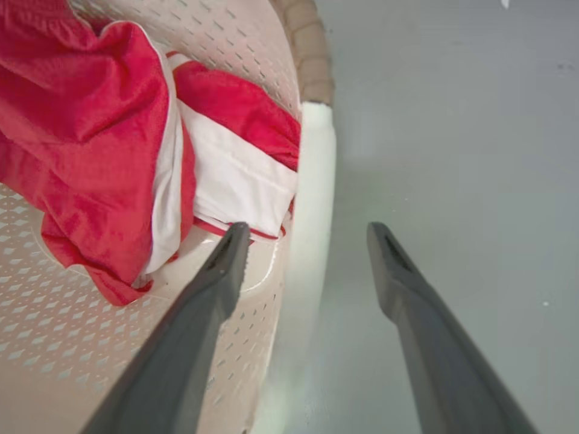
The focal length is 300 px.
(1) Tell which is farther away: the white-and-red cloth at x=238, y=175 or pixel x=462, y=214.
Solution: Pixel x=462, y=214, I'd say.
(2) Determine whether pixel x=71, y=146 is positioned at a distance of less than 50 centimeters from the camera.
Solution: yes
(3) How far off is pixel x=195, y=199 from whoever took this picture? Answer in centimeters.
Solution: 21.7 centimeters, roughly.
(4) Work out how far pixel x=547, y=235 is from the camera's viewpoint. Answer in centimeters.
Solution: Somewhere near 23.5 centimeters.
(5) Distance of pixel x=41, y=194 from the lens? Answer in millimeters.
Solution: The camera is 202 millimeters from pixel x=41, y=194.
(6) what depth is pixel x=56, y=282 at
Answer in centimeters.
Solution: I'd estimate 22.2 centimeters.
